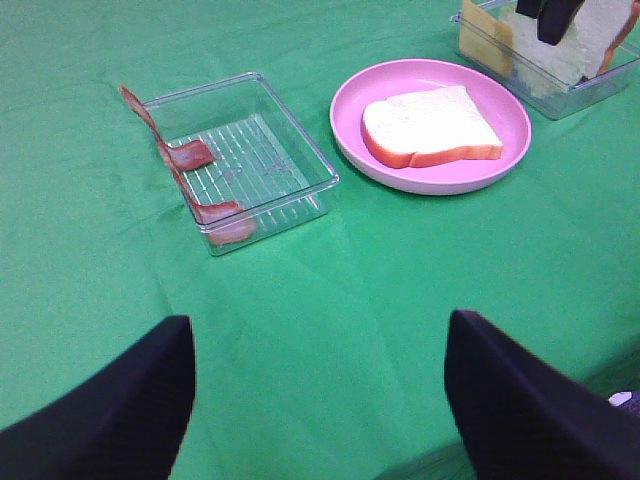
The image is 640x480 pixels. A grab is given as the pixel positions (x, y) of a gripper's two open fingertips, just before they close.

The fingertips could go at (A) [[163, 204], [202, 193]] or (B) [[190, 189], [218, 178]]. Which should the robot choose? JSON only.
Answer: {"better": "A", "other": "too_narrow"}

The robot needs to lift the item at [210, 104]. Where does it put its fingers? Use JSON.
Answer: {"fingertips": [[159, 185], [189, 175]]}

